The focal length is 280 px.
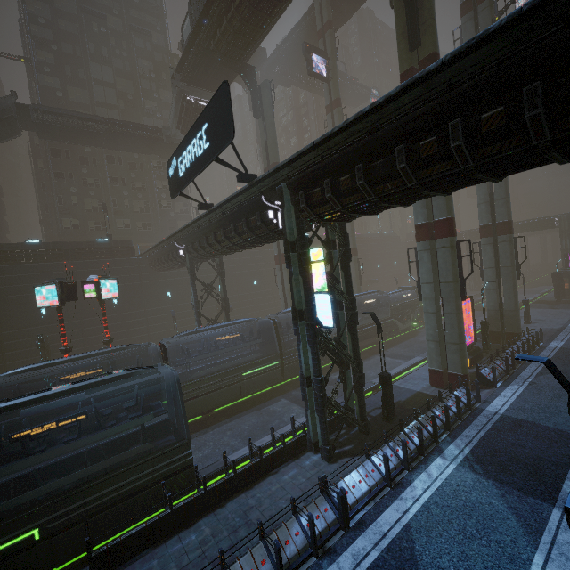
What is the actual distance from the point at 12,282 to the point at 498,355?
40.5 metres

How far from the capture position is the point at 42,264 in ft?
90.0

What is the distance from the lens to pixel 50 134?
31.0 metres

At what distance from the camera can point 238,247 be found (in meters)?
16.9

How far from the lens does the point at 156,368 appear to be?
1834cm

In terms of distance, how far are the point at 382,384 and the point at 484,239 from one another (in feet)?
57.3

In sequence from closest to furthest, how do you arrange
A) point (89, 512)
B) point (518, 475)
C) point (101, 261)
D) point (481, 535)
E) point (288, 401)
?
point (481, 535)
point (89, 512)
point (518, 475)
point (288, 401)
point (101, 261)

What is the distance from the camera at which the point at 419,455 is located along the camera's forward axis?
11844 millimetres

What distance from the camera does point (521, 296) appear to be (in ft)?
168

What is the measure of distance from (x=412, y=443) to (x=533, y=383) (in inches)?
412

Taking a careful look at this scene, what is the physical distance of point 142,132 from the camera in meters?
33.8

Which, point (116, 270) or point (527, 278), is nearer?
point (116, 270)

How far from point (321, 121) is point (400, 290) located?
160 ft

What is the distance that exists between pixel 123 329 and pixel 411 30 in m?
34.8

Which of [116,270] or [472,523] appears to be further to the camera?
[116,270]

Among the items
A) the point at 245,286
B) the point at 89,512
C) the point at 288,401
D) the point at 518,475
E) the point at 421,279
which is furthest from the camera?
the point at 245,286

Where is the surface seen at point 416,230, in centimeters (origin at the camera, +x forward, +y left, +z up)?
(1747, -805, 336)

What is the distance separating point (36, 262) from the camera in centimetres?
2753

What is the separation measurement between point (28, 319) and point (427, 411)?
111 ft

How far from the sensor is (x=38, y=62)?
35469 millimetres

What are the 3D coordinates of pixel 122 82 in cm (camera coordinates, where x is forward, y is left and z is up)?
(4234, 2415, 3010)

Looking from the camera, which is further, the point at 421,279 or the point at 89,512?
the point at 421,279

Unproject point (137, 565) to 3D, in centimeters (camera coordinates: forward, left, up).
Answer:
(865, 447, -850)
